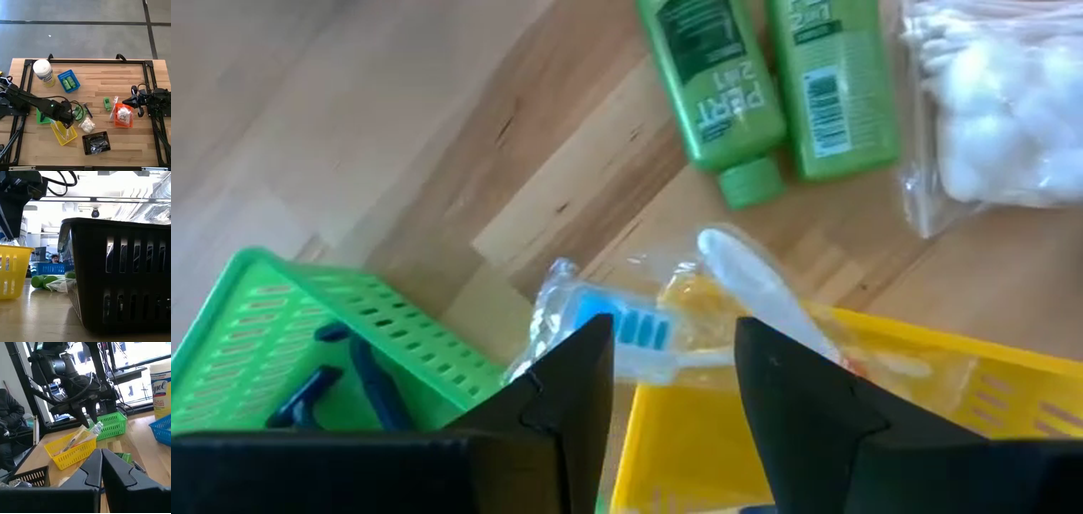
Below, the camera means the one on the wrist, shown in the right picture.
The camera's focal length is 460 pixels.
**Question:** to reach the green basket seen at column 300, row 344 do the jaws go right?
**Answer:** No.

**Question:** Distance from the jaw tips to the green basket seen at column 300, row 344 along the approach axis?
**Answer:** 7.9 cm.

